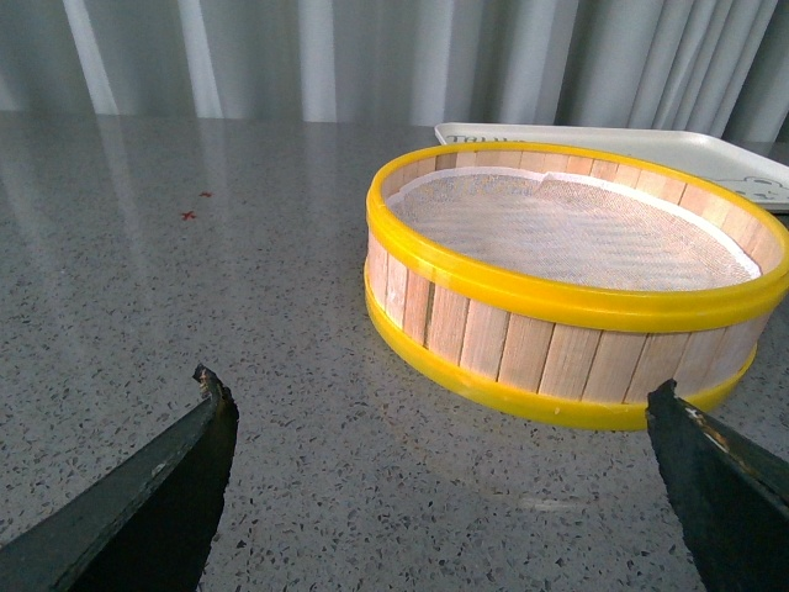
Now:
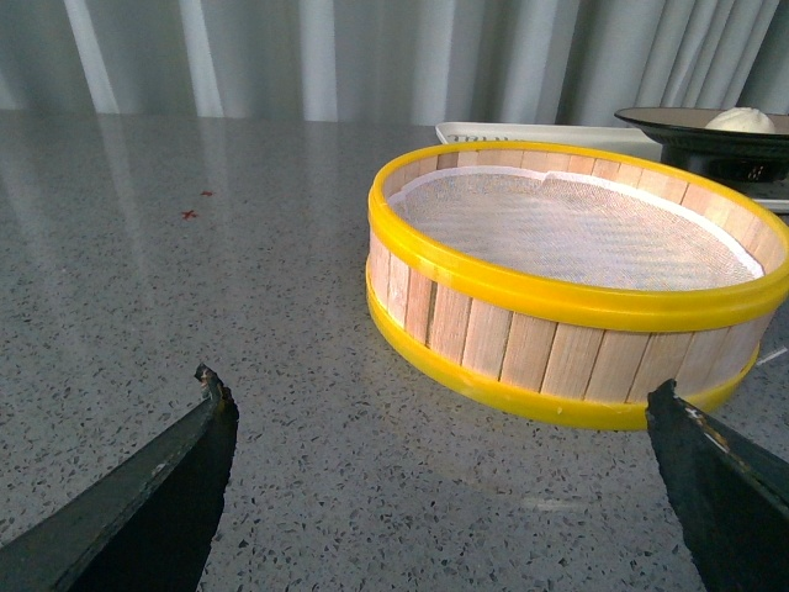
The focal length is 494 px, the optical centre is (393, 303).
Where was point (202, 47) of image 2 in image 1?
[201, 48]
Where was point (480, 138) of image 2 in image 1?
[479, 139]
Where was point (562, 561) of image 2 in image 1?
[559, 561]
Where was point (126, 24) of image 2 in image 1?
[125, 25]
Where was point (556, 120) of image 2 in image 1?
[555, 120]
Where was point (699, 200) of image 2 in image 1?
[697, 201]
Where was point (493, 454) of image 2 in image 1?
[491, 454]
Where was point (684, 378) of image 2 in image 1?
[682, 378]
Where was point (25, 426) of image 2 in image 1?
[24, 427]
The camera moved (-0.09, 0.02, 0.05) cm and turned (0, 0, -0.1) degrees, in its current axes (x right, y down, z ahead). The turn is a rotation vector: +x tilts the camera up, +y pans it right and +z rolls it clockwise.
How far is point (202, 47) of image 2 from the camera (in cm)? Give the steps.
Same point in image 1: (201, 48)
Lens distortion: small
With the camera's turn undone = (201, 48) rotated by (0, 0, 0.1) degrees = (201, 48)
Shift in x = 201 - 202 = -1 px, too small to triangulate
Depth by eye ≈ 62.5 cm
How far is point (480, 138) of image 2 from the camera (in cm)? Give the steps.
Same point in image 1: (479, 139)
Lens distortion: small
With the camera's turn undone = (479, 139) rotated by (0, 0, 0.1) degrees = (479, 139)
Shift in x = 479 - 480 = -1 px, too small to triangulate
Depth by eye ≈ 66.4 cm
